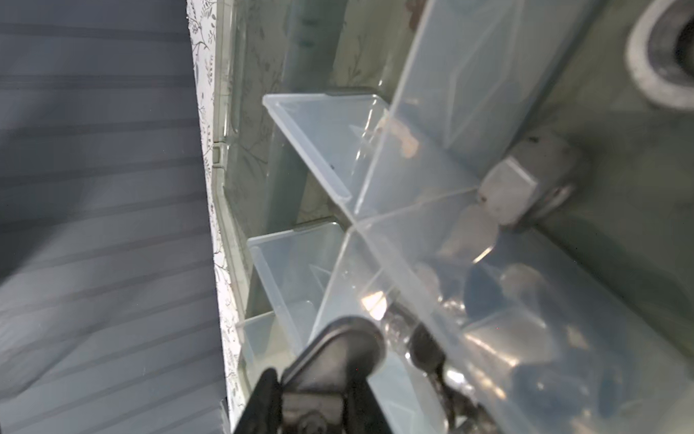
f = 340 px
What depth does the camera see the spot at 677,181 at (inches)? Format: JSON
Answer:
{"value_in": 3.3}
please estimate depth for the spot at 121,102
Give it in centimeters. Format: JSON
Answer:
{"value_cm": 45.3}
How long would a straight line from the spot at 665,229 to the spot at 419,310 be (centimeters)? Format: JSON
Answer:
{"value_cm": 6.1}
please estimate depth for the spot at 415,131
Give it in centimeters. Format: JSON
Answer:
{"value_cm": 7.9}
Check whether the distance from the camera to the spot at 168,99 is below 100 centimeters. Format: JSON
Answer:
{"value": true}
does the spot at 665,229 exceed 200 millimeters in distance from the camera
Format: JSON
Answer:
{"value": false}
